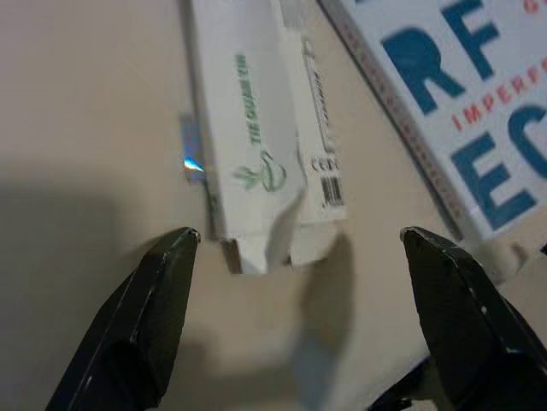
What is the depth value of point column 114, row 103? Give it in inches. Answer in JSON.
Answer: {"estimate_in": 4.0}
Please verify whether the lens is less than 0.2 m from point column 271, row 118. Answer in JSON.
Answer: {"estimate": true}
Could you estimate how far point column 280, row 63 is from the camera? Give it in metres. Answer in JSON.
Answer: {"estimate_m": 0.117}
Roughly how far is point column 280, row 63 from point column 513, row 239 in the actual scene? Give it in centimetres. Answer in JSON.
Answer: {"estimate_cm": 12.1}
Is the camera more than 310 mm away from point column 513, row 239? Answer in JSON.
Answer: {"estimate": false}
